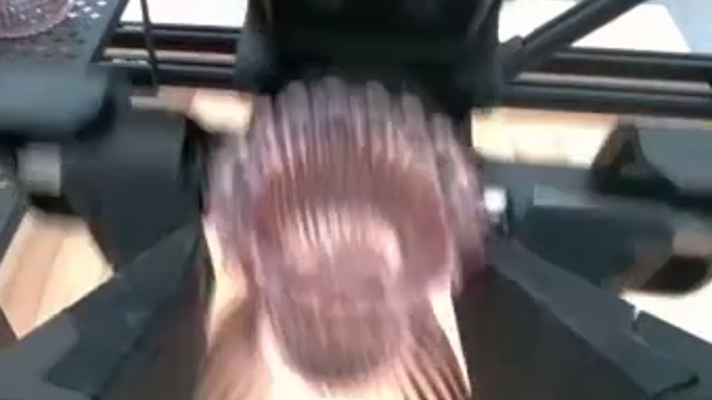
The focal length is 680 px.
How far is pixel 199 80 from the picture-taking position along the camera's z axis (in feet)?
2.016

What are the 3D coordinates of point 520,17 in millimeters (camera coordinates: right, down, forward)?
(173, -196, 737)

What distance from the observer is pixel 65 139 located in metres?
0.138

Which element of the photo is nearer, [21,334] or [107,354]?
[107,354]

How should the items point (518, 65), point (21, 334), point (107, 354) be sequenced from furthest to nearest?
1. point (518, 65)
2. point (21, 334)
3. point (107, 354)

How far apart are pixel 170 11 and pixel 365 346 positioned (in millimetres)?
658

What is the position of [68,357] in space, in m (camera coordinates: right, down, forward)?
(-0.027, 0.015, 0.062)

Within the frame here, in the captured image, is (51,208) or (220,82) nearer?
(51,208)

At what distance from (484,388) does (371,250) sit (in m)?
0.024

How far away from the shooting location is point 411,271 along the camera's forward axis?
104 mm

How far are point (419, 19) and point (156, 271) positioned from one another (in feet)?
0.266

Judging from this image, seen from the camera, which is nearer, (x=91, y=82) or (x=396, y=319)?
(x=396, y=319)

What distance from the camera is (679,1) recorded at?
240.1cm

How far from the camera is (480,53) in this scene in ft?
0.502

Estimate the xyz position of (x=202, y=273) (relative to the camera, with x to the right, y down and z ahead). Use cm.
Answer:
(-2.2, 1.0, 9.6)

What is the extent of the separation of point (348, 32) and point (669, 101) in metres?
0.554

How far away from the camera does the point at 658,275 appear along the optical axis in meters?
0.159

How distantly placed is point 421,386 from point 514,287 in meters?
0.029

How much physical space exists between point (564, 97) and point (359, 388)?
56.1 centimetres

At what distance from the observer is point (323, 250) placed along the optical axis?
0.336 ft

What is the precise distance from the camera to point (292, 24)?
14.5cm

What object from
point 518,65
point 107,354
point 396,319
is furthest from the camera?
point 518,65

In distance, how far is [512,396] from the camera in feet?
0.295
